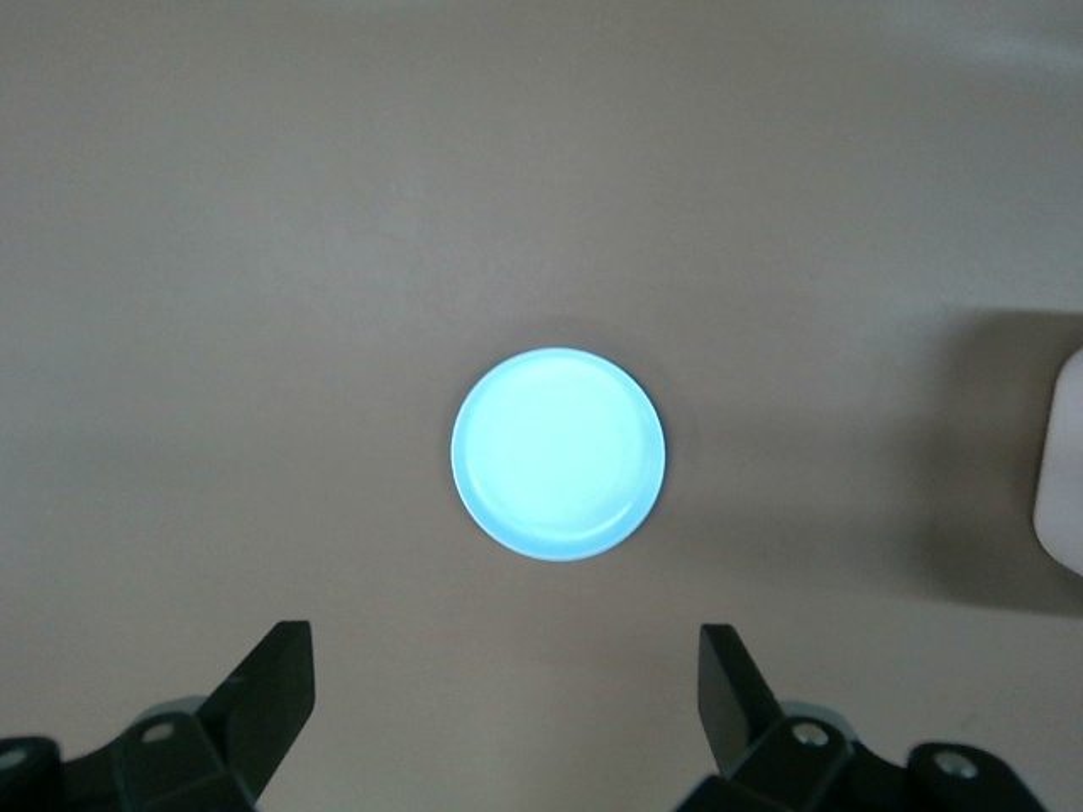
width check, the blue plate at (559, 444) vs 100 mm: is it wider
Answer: yes
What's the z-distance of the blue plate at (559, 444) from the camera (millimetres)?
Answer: 582 mm
